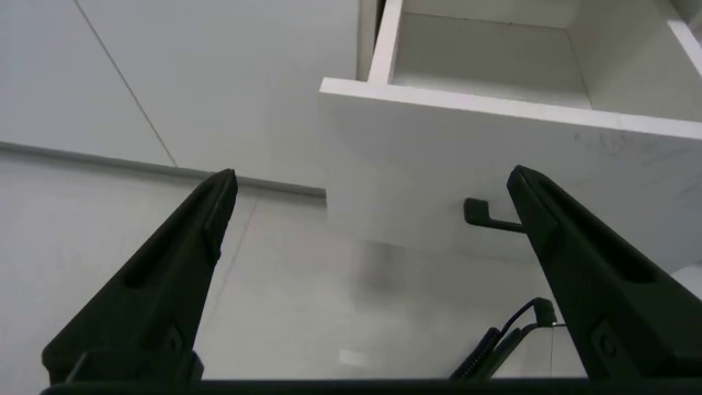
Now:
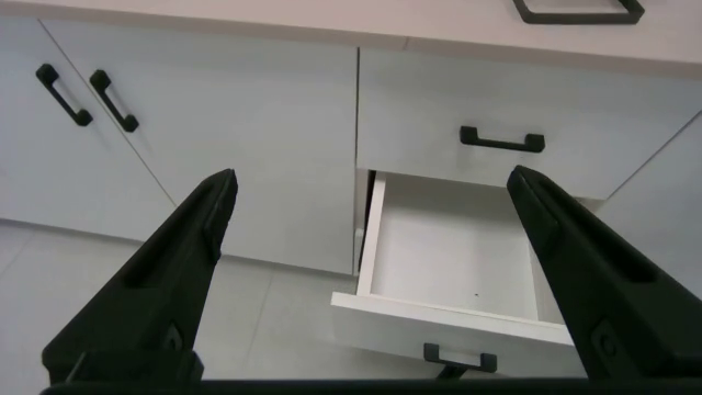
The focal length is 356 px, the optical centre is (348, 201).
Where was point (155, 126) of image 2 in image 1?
out of view
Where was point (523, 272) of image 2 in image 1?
hidden
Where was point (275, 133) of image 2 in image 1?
out of view
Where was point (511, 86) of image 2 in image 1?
out of view
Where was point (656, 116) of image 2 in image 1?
out of view
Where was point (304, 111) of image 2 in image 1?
out of view
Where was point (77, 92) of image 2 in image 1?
out of view
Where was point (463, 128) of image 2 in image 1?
out of view
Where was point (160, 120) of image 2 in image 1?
out of view
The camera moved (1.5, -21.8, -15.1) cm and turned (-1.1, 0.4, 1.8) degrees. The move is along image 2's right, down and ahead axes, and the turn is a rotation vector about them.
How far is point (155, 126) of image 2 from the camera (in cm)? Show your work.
Same point in image 1: out of view, so can't triangulate
Estimated depth: about 52.5 cm
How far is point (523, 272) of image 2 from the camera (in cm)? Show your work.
Same point in image 1: hidden, so can't triangulate
Estimated depth: about 60.7 cm
